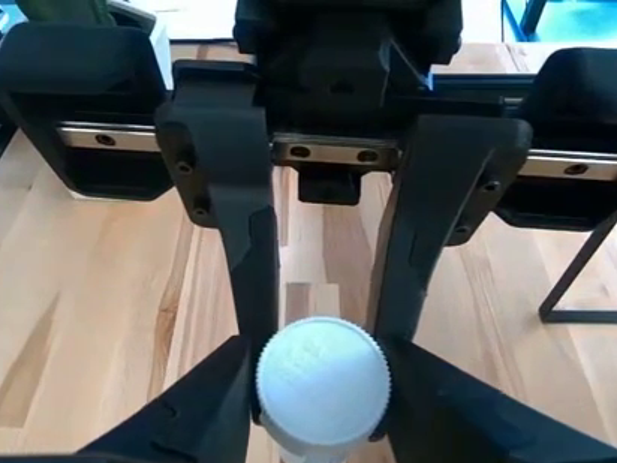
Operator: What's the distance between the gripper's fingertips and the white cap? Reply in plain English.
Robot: 7 mm in a straight line.
